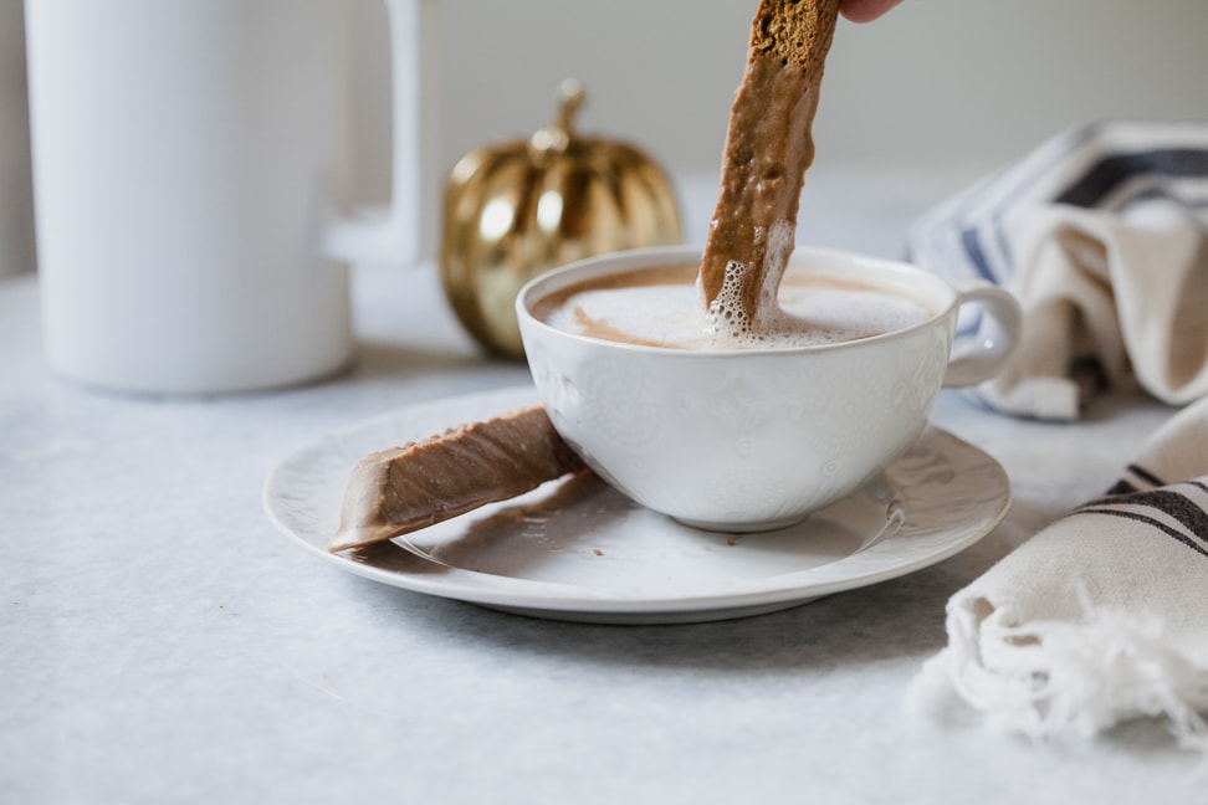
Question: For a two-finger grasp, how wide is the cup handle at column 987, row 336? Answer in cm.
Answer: 1.6

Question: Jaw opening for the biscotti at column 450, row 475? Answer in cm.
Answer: 1.8

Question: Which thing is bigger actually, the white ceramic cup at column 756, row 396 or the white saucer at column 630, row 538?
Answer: white saucer

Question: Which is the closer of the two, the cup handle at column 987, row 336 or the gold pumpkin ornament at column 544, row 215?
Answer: cup handle

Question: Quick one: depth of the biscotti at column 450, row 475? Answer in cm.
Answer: 49.4

